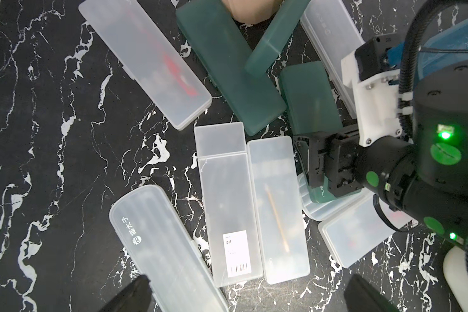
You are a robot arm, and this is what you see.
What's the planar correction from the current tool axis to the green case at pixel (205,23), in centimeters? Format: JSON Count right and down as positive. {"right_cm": -6.3, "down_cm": -12.3}
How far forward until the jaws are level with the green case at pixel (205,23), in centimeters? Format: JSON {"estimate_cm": 29.0}
